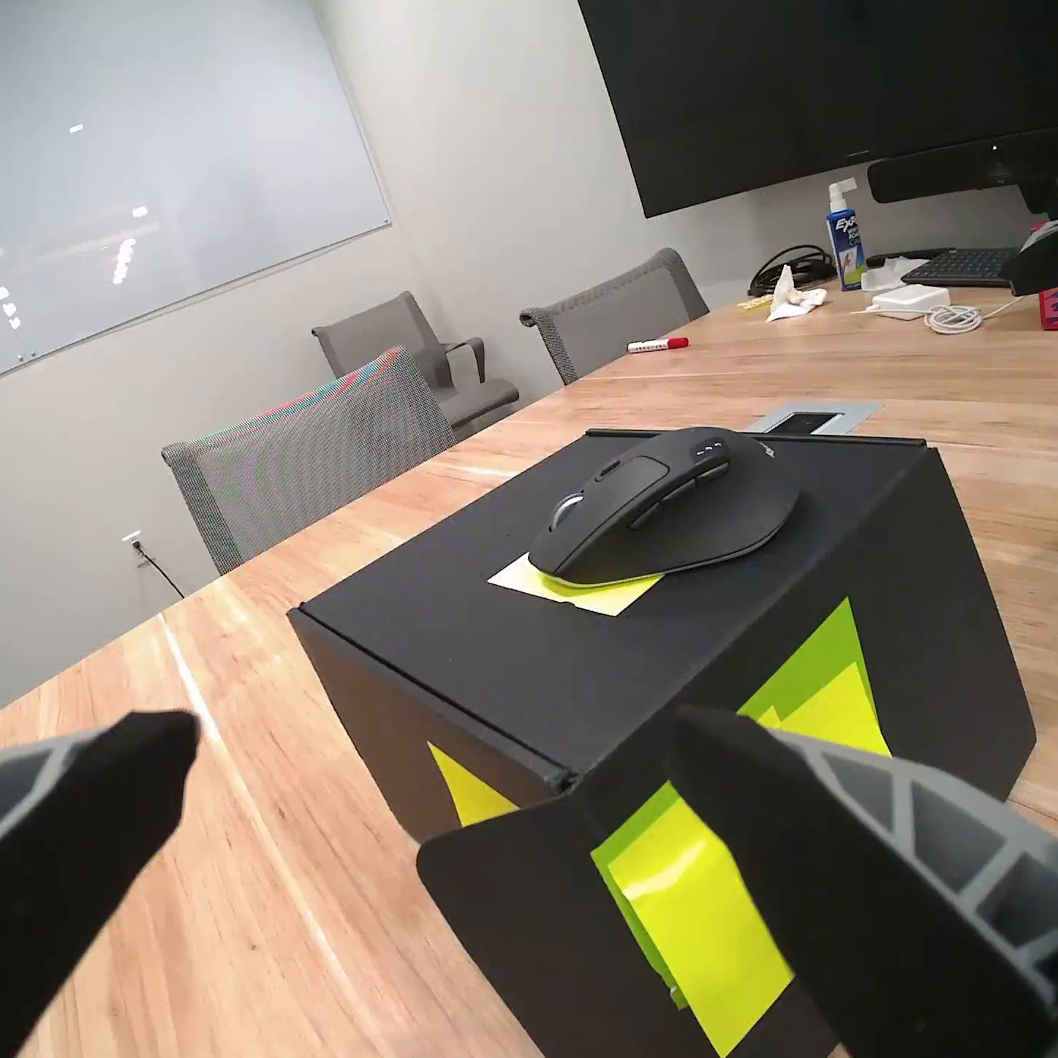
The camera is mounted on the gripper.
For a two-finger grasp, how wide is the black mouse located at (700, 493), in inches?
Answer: It measures about 2 inches.
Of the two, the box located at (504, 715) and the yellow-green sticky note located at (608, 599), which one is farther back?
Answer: That would be the yellow-green sticky note.
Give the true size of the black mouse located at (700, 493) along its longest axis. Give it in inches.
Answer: Estimated 4 inches.
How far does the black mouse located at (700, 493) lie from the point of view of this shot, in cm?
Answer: About 27 centimeters.
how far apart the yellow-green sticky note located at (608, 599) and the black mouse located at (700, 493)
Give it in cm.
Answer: Looks like 6 centimeters.
